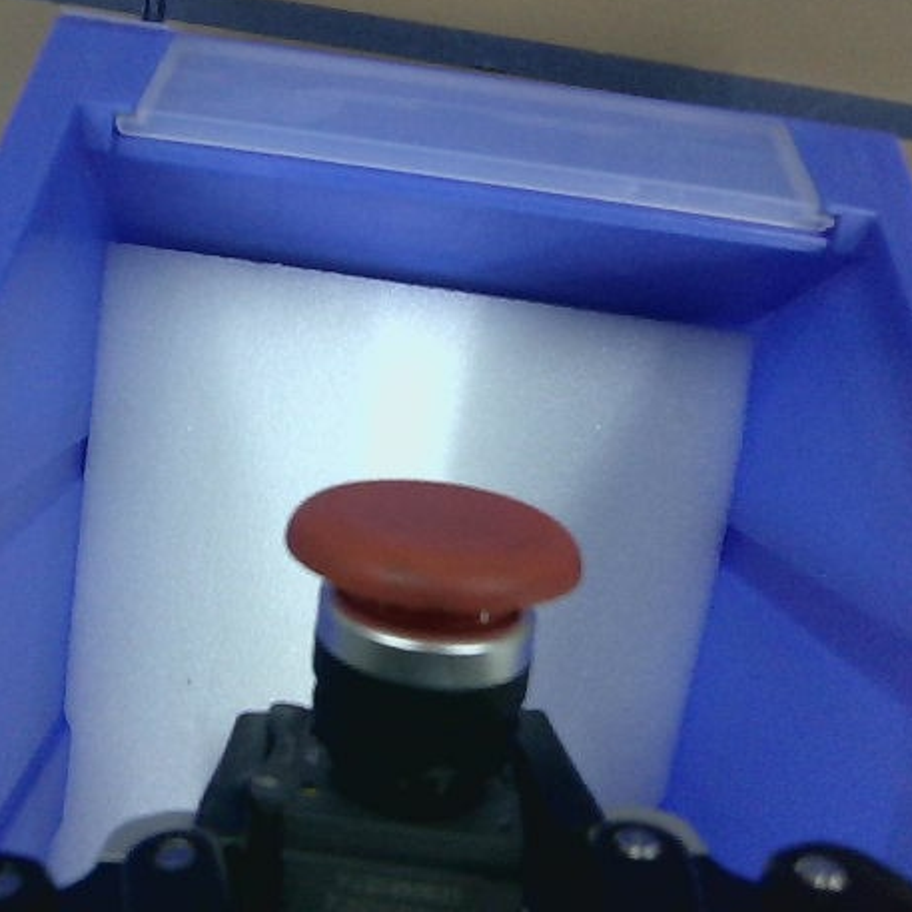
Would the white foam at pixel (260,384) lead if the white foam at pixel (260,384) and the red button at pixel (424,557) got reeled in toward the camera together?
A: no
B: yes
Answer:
A: no
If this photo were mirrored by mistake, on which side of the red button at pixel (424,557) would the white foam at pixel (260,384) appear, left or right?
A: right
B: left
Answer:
A: right
